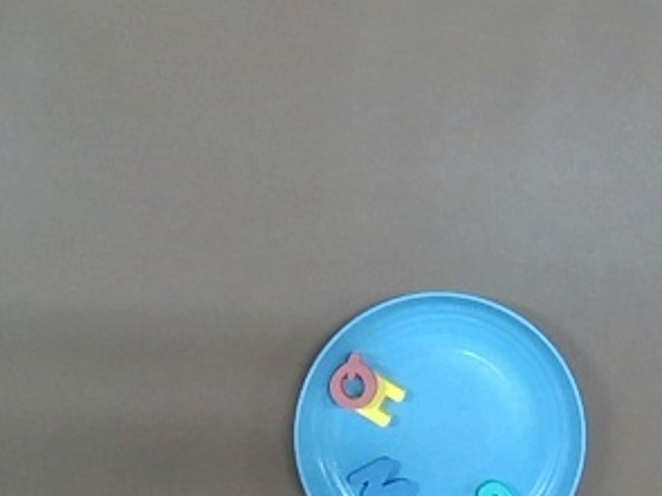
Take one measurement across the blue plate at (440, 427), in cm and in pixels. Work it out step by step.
Physical size: about 19.7 cm
Edge pixels: (295, 436), (584, 436)
Apparent size = 584 - 295 = 289 px
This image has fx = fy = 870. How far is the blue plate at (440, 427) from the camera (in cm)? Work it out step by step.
Distance from the camera = focal length * physical size / apparent size = 870 * 19.7 / 289 = 59.3 cm
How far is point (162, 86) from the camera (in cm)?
60.6
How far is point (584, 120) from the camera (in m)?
0.60
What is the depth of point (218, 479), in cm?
61.4
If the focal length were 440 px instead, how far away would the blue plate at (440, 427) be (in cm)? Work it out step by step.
Distance from the camera = focal length * physical size / apparent size = 440 * 19.7 / 289 = 30.0 cm
